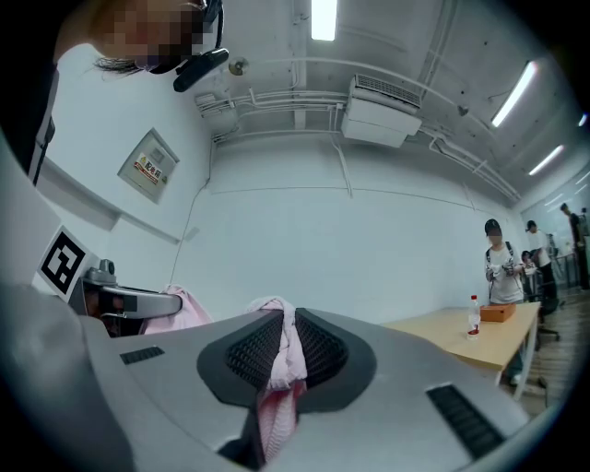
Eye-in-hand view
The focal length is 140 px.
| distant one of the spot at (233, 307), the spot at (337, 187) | spot at (337, 187) |
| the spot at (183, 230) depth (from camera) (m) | 1.14 |
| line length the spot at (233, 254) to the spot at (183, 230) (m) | 0.58 |
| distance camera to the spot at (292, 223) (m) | 1.23 |
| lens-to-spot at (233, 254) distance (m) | 1.17 |
